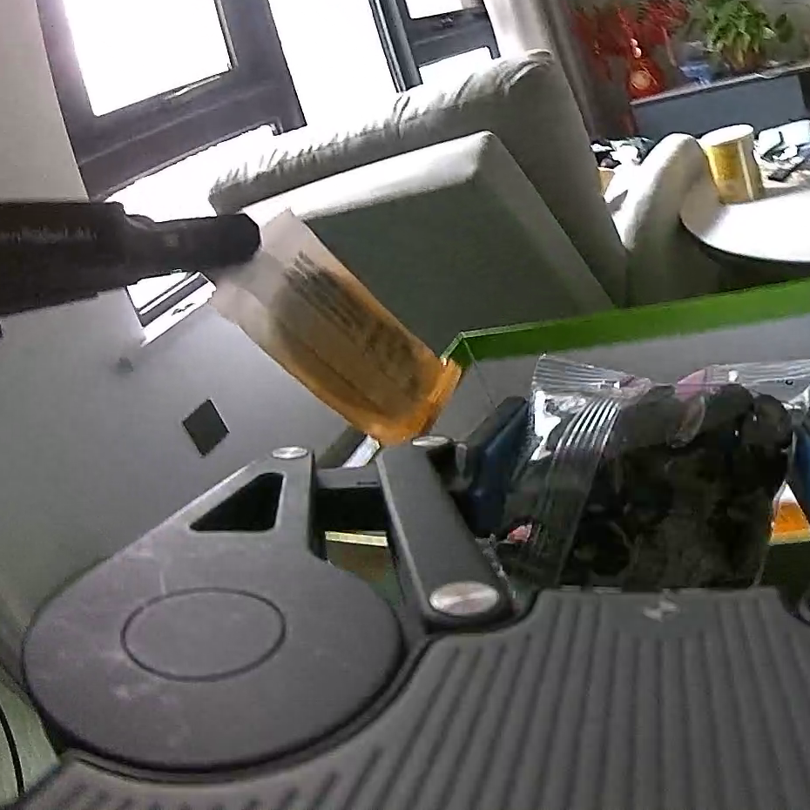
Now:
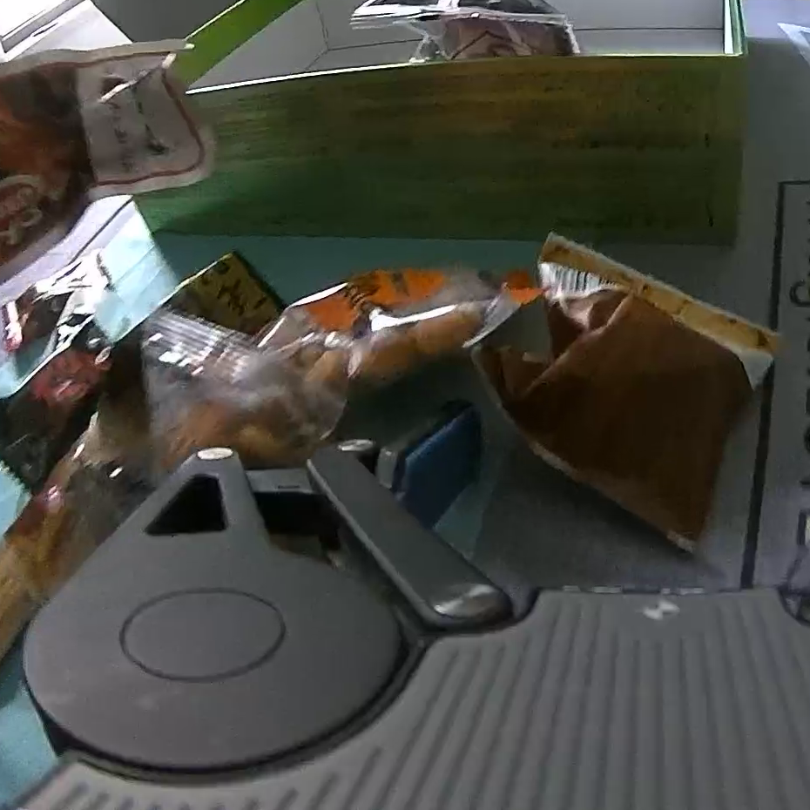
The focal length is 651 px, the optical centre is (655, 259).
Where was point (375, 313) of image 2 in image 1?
hidden
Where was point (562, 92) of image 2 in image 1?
hidden
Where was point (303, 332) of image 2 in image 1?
hidden
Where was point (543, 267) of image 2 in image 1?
hidden
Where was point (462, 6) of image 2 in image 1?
hidden
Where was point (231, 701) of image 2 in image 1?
on the gripper
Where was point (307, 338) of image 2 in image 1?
hidden
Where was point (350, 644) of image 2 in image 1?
on the gripper
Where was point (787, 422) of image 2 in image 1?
out of view
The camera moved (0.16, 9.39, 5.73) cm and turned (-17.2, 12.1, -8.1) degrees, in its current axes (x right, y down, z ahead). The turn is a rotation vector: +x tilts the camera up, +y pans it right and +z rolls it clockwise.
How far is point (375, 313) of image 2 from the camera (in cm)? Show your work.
Same point in image 1: hidden, so can't triangulate
Depth ≈ 14.9 cm
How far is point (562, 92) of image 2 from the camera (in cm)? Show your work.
Same point in image 1: hidden, so can't triangulate
Depth ≈ 18.8 cm
